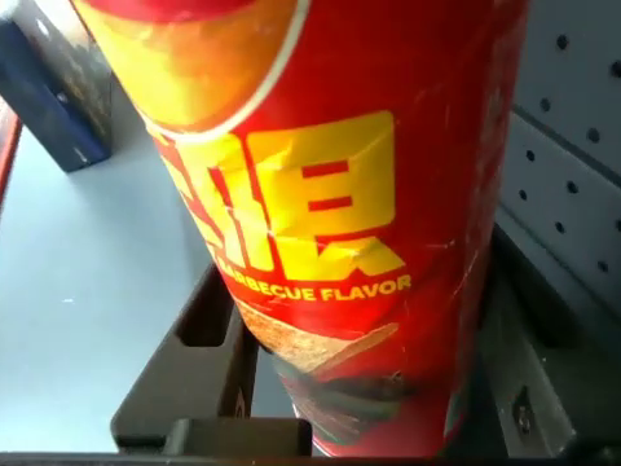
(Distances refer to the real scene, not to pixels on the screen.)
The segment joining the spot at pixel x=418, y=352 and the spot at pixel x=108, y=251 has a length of 22.3 cm.
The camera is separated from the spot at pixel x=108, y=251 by 25.6 cm.
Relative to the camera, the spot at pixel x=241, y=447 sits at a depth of 6.4 cm.
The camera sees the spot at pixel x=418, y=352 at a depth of 8.4 cm.
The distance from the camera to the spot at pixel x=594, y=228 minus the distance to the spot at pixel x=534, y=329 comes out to 7.4 cm.
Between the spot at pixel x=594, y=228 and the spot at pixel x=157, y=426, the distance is 16.4 cm.
